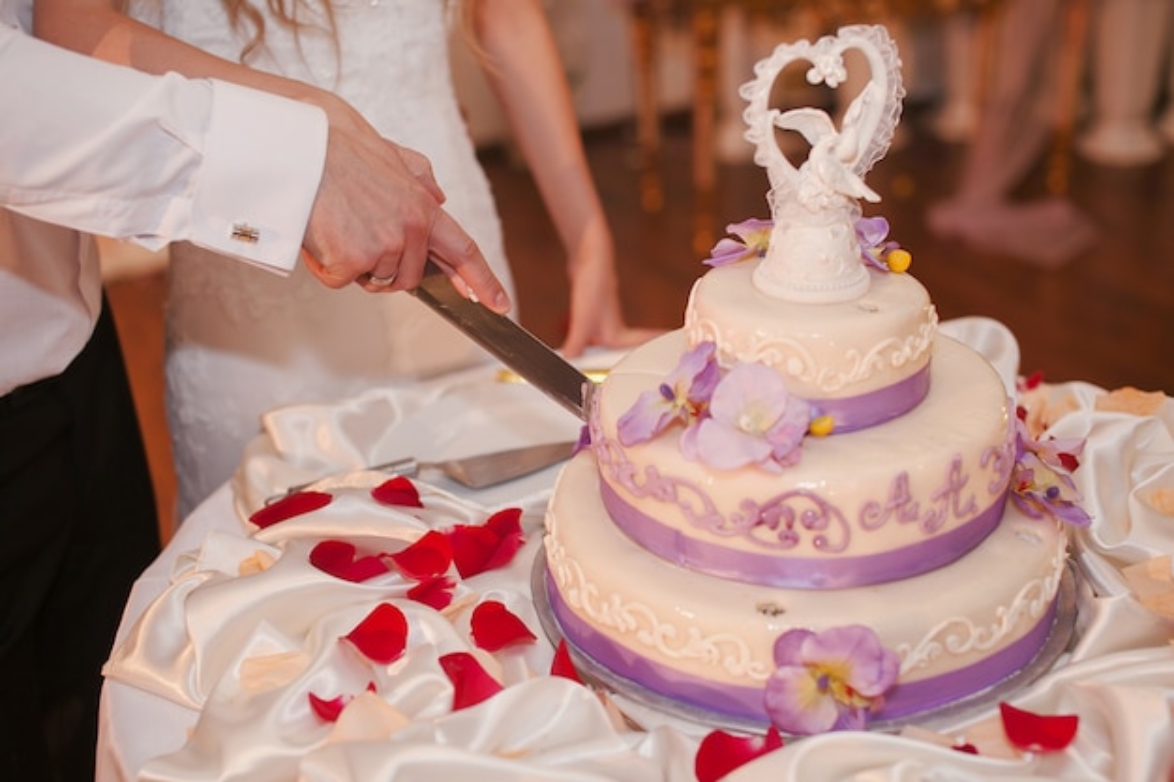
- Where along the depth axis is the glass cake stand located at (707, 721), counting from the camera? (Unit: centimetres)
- About 135.8 cm from the camera.
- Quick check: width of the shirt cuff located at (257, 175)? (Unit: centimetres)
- It's about 8.2 cm across.
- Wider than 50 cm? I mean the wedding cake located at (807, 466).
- No
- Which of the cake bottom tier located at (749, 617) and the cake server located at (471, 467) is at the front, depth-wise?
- The cake bottom tier, it seems.
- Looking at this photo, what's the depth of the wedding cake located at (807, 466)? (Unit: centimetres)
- Looks like 134.8 cm.
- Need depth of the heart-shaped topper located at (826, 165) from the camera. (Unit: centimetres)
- 138.9 cm, roughly.
